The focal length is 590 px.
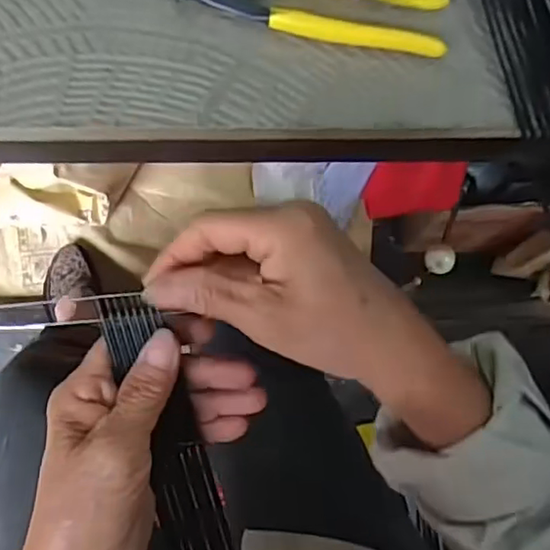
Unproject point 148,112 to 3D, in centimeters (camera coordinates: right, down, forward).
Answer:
(-7.1, -9.2, 32.5)

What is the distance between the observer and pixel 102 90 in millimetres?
327

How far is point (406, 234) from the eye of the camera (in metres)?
1.141

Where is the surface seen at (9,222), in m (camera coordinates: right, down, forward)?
(-0.432, -0.086, 0.936)

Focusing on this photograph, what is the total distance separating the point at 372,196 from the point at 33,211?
21.27 inches

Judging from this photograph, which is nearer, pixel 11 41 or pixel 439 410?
pixel 439 410

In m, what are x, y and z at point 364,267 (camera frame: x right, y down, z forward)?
(0.037, -0.003, 0.245)

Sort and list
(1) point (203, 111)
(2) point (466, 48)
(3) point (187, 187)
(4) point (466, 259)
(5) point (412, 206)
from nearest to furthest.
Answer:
(1) point (203, 111), (2) point (466, 48), (5) point (412, 206), (3) point (187, 187), (4) point (466, 259)

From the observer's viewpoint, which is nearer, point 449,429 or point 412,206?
point 449,429

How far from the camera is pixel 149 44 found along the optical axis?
1.114ft

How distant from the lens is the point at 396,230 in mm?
1177

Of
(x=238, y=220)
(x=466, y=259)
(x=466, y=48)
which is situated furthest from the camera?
(x=466, y=259)

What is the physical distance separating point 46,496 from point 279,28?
0.279 meters

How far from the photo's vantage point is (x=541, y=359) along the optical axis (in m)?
1.161

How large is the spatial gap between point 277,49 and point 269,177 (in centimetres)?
70.3

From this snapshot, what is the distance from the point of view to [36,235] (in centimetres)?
98.9

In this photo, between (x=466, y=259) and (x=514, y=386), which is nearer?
(x=514, y=386)

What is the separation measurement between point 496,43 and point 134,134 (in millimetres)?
228

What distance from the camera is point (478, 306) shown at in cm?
119.4

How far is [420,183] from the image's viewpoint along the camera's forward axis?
77.8 centimetres

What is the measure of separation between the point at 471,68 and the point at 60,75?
24.6 cm

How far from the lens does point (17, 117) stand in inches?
12.47
